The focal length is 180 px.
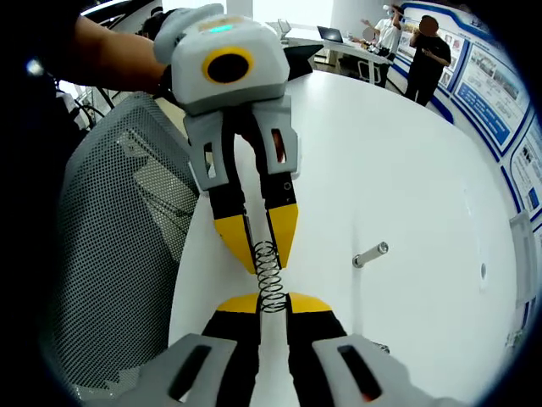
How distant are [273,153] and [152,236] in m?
0.180

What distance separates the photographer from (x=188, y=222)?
0.243 meters

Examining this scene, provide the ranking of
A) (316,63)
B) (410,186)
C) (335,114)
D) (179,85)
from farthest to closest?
1. (316,63)
2. (335,114)
3. (410,186)
4. (179,85)

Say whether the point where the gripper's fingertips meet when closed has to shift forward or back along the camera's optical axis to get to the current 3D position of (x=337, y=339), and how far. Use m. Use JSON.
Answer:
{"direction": "back", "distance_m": 0.073}

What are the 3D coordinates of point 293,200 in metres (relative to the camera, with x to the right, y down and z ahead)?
(0.013, -0.006, 0.121)

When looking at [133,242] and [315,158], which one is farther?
[315,158]

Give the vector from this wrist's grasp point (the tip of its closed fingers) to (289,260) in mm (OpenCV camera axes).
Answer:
(13, -4, 69)

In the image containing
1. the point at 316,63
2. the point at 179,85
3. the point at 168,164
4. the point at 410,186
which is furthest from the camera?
the point at 316,63

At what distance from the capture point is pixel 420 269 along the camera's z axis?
7.21 inches

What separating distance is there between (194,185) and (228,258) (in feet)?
0.431

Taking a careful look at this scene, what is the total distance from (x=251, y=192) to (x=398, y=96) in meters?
0.711

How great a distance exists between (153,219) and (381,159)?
374mm

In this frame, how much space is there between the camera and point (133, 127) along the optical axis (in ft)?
0.486

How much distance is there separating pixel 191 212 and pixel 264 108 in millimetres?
195

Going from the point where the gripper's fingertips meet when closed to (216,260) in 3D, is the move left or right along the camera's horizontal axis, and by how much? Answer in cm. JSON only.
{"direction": "left", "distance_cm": 7.1}

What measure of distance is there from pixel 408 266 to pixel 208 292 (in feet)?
0.850

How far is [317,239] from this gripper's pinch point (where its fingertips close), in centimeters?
9.7

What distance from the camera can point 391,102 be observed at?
42.4 cm

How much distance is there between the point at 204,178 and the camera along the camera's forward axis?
0.381 ft

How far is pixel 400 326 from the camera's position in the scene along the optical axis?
0.148 metres

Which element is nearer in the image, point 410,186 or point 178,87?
point 178,87

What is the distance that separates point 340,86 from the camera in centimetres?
43.5

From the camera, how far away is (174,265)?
0.212 meters

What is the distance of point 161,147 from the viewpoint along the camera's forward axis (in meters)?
0.194

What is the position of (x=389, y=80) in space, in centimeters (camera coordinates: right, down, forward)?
(258.1, -287.6, 256.2)

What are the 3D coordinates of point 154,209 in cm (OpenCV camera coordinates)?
(-15.3, 0.0, 19.2)

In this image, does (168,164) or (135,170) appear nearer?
(135,170)
